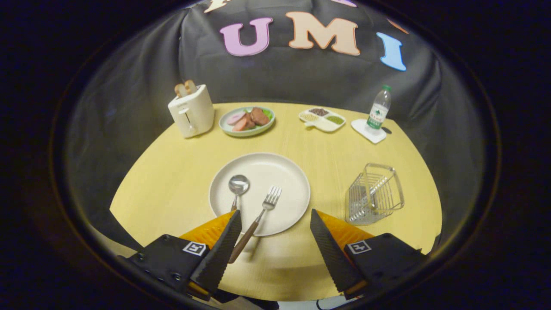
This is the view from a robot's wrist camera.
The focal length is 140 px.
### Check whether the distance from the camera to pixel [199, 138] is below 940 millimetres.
Yes

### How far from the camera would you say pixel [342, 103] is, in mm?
About 649 millimetres

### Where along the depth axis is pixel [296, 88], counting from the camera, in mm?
About 641 millimetres

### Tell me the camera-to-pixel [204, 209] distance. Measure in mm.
About 264 millimetres

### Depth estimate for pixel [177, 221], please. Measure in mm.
About 238 millimetres

